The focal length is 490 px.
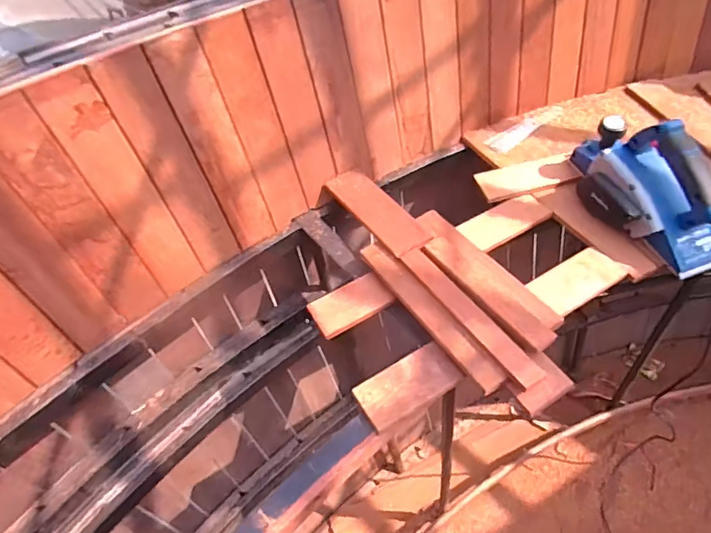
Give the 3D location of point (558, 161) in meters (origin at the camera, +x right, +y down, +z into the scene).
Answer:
(0.347, -0.181, 0.803)

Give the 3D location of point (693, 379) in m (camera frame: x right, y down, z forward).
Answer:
(1.033, 0.342, 1.434)

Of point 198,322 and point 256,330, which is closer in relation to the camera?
point 198,322

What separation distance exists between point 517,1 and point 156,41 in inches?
22.77

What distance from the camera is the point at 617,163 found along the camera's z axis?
675 millimetres

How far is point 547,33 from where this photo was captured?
33.24 inches

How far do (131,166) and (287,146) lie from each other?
0.730 feet

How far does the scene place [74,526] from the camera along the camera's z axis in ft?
2.698

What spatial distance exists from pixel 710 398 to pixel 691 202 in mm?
1025

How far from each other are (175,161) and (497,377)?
49.9 cm

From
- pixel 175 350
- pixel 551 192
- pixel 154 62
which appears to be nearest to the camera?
pixel 154 62

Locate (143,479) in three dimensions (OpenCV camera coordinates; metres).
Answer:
(-0.345, 0.348, 0.852)

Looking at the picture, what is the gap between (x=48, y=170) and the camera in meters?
0.589

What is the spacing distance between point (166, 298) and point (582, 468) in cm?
113.0

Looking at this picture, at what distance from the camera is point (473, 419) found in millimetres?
1420

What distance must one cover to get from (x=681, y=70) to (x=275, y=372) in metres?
1.018

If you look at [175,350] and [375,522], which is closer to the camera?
[175,350]

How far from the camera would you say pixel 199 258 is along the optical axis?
768 mm

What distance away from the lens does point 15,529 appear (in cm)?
78.4

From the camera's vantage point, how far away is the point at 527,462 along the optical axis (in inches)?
51.05

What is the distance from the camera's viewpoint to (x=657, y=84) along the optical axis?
3.062 ft

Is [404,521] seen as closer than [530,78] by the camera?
No

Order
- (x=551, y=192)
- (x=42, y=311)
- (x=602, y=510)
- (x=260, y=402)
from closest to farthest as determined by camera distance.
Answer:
(x=42, y=311) < (x=551, y=192) < (x=260, y=402) < (x=602, y=510)
